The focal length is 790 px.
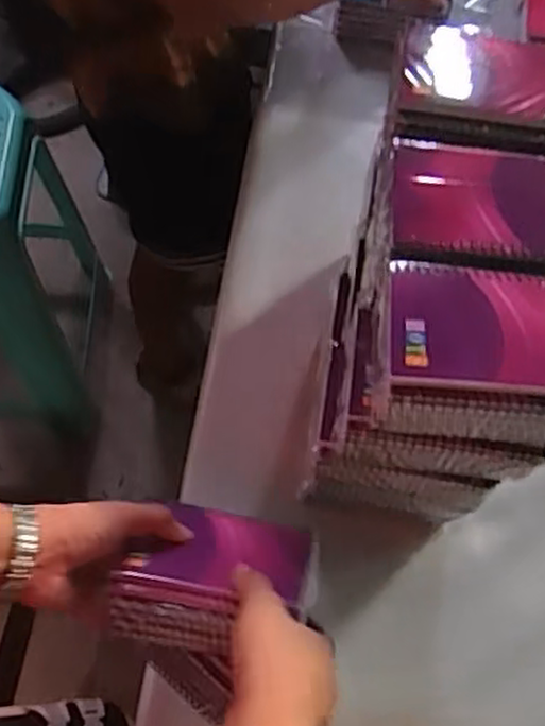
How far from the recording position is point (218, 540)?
21.64 inches

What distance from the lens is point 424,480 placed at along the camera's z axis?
1.867 ft

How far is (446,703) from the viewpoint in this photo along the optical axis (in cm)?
63.5

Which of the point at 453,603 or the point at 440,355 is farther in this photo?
the point at 453,603

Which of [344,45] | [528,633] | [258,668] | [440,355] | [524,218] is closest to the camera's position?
[258,668]

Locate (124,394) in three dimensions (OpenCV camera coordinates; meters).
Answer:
(-0.299, 0.065, 1.580)

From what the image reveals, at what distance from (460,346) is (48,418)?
1192 millimetres

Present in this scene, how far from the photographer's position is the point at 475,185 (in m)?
0.525

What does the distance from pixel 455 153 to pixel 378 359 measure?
15.2 cm

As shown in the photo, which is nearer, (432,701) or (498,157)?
(498,157)

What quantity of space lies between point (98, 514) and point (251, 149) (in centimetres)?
51.9

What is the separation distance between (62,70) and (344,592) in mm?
1604

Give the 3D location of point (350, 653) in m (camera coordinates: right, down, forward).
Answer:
(0.065, 0.245, 0.651)

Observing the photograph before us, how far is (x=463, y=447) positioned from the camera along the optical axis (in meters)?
0.509

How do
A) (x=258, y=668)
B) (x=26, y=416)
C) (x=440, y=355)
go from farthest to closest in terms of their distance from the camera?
1. (x=26, y=416)
2. (x=440, y=355)
3. (x=258, y=668)

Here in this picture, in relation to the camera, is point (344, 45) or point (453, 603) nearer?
point (453, 603)

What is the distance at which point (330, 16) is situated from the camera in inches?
37.45

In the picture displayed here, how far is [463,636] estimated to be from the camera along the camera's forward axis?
26.13 inches

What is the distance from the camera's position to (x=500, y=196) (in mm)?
523

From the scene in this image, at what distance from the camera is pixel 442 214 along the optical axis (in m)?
0.516

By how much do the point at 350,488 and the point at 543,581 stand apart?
20.7cm

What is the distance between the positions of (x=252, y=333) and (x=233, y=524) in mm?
484

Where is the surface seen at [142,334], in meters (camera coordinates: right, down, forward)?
(-0.263, -0.055, 1.585)
